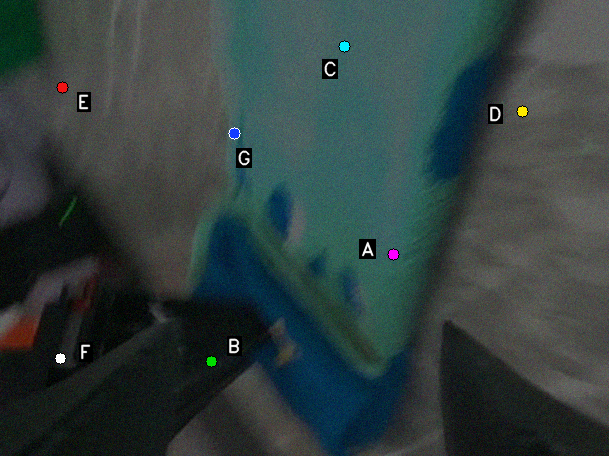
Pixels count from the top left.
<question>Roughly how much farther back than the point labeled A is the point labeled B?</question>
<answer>7.6 cm</answer>
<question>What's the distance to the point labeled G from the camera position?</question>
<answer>32.0 cm</answer>
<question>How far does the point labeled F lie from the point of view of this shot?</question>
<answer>29.4 cm</answer>
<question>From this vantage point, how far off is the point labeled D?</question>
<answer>18.7 cm</answer>
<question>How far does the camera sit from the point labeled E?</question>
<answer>54.0 cm</answer>
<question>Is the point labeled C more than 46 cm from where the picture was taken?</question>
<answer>No</answer>
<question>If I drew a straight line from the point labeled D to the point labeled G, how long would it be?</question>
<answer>16.1 cm</answer>
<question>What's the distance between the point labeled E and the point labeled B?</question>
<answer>31.0 cm</answer>
